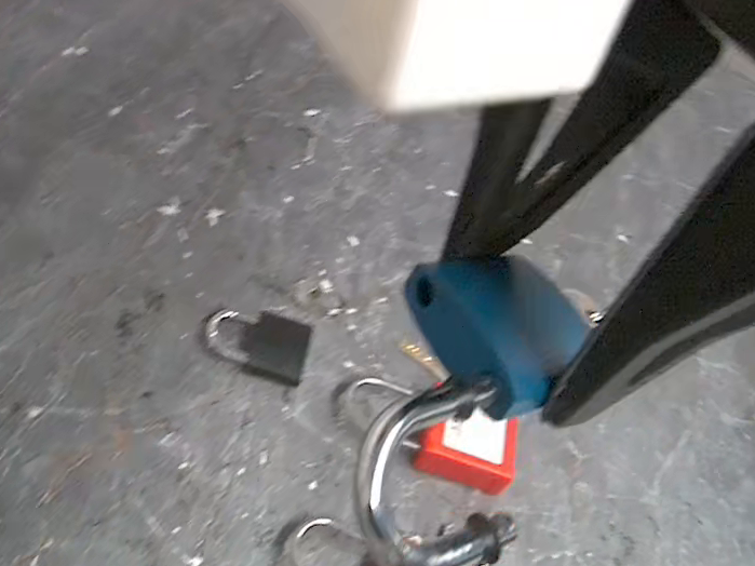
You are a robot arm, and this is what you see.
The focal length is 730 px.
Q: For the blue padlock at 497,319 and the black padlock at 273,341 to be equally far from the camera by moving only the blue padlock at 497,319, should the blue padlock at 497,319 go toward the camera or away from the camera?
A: away from the camera
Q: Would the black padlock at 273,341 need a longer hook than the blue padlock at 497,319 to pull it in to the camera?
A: yes
